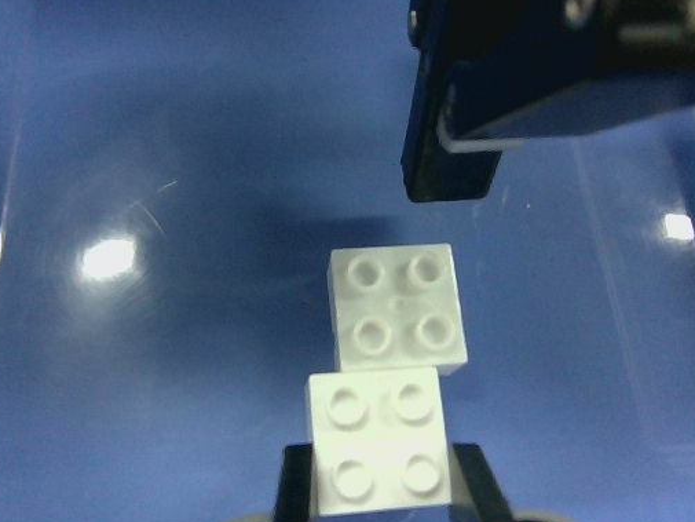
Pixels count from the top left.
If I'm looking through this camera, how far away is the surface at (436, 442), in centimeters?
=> It's 15.2cm away.
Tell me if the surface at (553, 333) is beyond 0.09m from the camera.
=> Yes.
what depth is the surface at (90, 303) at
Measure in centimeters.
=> That's 17.7cm.
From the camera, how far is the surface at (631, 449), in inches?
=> It's 6.9in away.
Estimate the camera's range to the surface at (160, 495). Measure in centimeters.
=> 16.3cm.
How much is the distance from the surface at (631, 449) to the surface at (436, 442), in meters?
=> Roughly 0.061m in a straight line.
